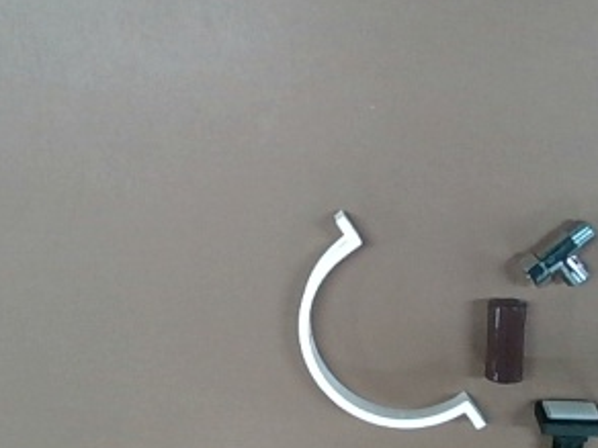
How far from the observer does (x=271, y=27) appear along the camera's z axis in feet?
1.973

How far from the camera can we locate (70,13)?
61.3cm

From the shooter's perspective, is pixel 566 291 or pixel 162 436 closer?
pixel 566 291

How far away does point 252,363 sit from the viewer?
639mm

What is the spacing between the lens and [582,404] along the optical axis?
60.5 cm

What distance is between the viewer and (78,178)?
2.067 feet

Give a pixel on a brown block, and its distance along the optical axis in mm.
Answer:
(502, 334), 595 mm

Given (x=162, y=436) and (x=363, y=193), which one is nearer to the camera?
(x=363, y=193)

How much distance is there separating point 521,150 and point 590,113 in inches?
2.26

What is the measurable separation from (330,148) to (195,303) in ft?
0.538

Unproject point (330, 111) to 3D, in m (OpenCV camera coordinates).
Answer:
(0.024, -0.085, 0.606)

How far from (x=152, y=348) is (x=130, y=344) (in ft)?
0.062

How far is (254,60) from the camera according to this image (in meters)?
0.605

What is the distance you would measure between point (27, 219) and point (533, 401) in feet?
1.406

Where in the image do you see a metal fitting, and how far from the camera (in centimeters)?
(558, 250), 58.6 centimeters

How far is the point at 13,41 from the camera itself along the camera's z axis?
619 millimetres

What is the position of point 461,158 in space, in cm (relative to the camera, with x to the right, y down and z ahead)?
(12.4, -4.9, 60.2)

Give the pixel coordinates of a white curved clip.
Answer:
(332, 387)

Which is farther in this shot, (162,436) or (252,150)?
(162,436)

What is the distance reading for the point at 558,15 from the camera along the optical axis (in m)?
0.582
